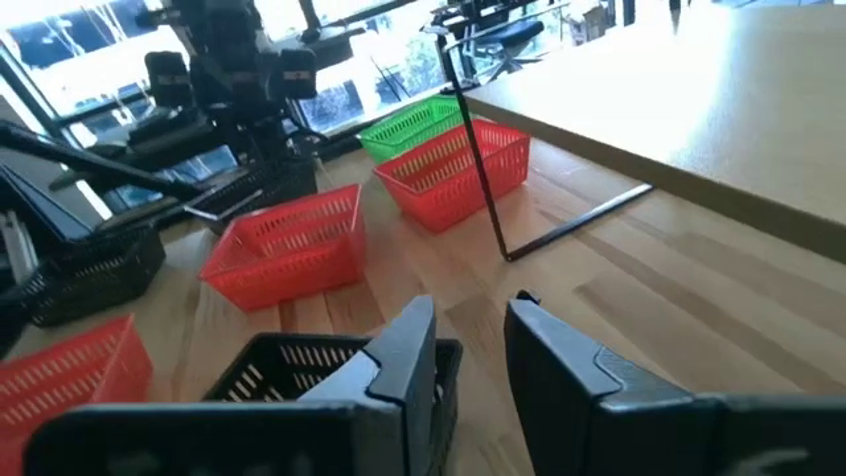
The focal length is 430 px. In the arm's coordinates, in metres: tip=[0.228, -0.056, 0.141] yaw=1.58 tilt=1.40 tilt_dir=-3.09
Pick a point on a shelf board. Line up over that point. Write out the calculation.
Shelf board: at (699, 91)
Spot straight below the gripper: below the image
Gap right in the image ≈ 0.123 m
Gap up in the image ≈ 0.129 m
Image right, in the arm's axes = (cos(yaw), sin(yaw)) = (cos(1.58), sin(1.58)) = (-0.009, 1.000)
Image up, in the arm's axes = (-sin(yaw), cos(yaw)) = (-1.000, -0.009)
Move = gap right * image right + gap up * image up = 0.123 * (-0.009, 1.000) + 0.129 * (-1.000, -0.009) = (-0.130, 0.122) m
New position = tip + move = (0.228, -0.056) + (-0.130, 0.122) = (0.098, 0.066) m
Distance to move = sqrt((-0.130)^2 + 0.122^2) = 0.178 m
Already lined up (within 0.02 m)? 0.178 >= 0.02, so no
